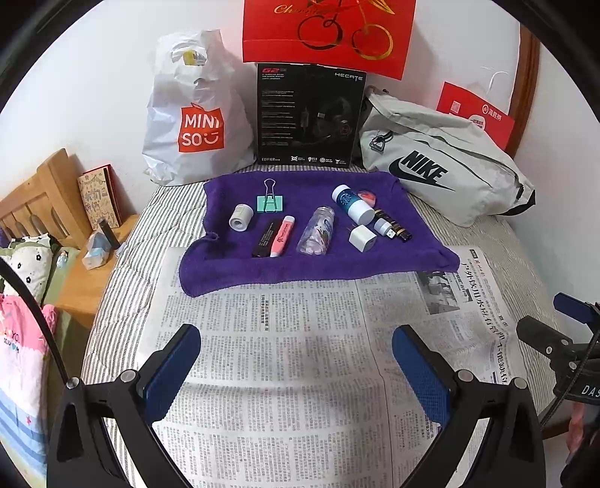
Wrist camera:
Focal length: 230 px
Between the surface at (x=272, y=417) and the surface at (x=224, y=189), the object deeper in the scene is the surface at (x=224, y=189).
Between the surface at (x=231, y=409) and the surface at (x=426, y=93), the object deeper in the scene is the surface at (x=426, y=93).
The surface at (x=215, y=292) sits twenty-eight centimetres from the camera.
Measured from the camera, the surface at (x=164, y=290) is twenty-seven centimetres away.
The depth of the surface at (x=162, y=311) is twenty-five centimetres.
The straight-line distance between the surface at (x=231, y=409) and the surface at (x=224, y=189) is thirty-three centimetres.
